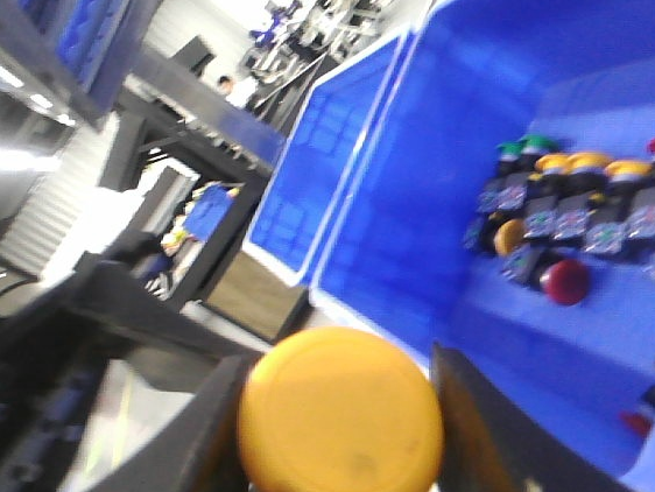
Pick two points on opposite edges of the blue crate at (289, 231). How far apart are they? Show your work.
Physical size ≈ 33.0 cm
Edges: (273, 270), (367, 50)
Apparent size = √((367 − 273)² + (270 − 50)²) = 239 px
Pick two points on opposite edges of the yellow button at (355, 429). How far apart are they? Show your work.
Physical size ≈ 3.5 cm
Edges: (238, 429), (442, 429)
Apparent size = 442 − 238 = 204 px
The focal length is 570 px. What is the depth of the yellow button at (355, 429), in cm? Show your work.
Depth = focal length × physical size / apparent size = 570 × 3.5 / 204 = 9.8 cm
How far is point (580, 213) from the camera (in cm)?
47.3
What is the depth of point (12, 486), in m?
0.163
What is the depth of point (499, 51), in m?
0.608
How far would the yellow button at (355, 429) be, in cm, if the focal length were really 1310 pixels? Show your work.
Depth = focal length × physical size / apparent size = 1310 × 3.5 / 204 = 22.5 cm
